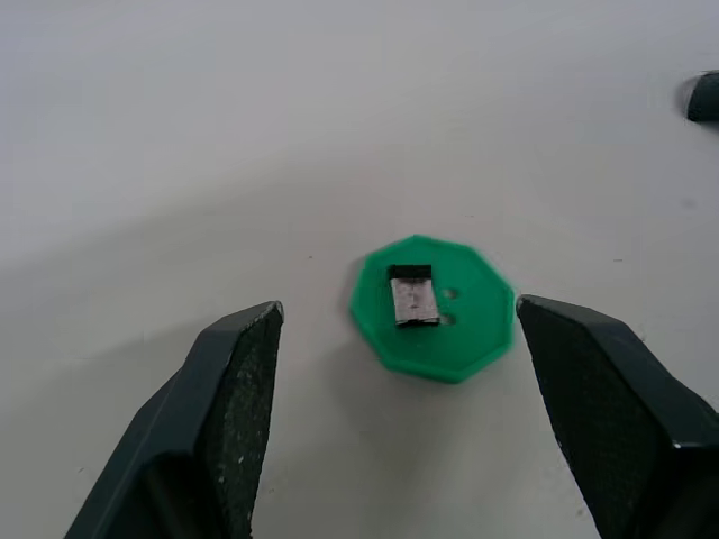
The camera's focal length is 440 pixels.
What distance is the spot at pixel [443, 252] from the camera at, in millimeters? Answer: 147
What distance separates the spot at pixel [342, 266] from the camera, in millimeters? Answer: 148
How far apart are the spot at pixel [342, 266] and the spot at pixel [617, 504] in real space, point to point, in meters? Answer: 0.100
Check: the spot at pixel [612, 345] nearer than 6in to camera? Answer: yep
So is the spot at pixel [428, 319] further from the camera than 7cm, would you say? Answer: yep
